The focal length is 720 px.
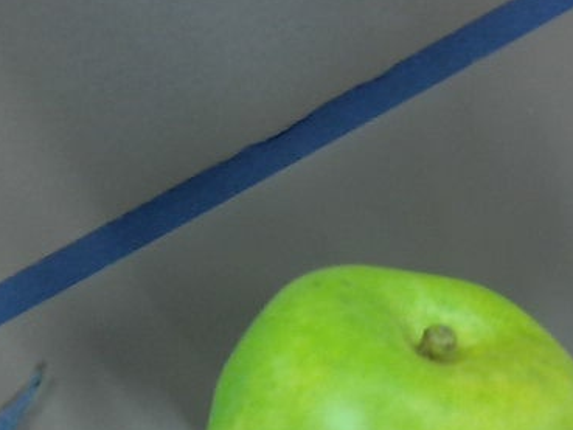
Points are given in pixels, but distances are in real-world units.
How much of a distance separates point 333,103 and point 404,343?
0.071 meters

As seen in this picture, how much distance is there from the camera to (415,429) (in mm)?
138

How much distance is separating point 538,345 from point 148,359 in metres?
0.101

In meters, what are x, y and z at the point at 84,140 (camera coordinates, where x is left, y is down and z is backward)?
(0.051, -0.019, -0.195)

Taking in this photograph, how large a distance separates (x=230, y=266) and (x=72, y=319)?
0.043 m

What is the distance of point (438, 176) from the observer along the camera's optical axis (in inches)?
7.51

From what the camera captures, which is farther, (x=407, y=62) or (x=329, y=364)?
(x=407, y=62)

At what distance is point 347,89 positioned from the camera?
0.193 metres

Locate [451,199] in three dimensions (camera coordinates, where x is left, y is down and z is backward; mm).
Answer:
(-44, -4, -191)

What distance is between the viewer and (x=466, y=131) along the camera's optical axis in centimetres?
19.1

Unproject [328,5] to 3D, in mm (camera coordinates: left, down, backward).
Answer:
(-11, -54, -193)

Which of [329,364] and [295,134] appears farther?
[295,134]

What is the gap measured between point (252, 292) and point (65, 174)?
56 mm

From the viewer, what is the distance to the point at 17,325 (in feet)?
0.638

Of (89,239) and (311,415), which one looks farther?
(89,239)

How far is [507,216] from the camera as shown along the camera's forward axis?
0.190 meters

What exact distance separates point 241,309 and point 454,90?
8.1cm

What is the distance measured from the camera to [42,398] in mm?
194

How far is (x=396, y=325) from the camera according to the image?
157 millimetres

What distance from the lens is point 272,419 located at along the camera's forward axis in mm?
145

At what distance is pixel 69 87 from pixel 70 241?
0.129 ft
